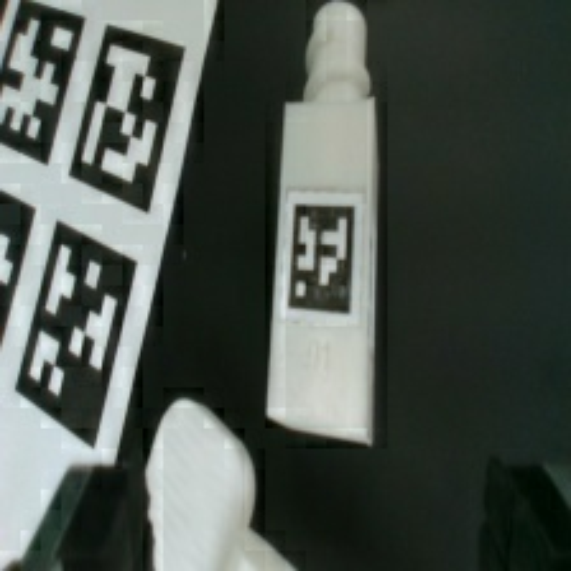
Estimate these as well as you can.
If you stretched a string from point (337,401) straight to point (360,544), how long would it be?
1.5 in
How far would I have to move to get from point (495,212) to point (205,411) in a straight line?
4.3 in
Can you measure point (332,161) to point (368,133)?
0.5 in
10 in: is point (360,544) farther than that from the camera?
No
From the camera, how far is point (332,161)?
5.1 in
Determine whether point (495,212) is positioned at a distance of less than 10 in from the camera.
Yes
